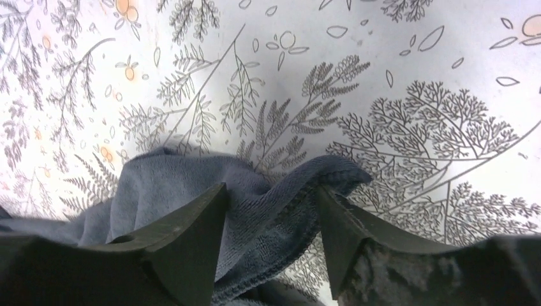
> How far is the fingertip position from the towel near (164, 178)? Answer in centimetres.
Around 7.1cm, I'd say.
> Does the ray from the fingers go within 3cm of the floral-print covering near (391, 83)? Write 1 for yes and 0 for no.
0
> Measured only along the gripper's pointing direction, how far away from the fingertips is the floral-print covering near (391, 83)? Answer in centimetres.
Estimated 2.1cm.
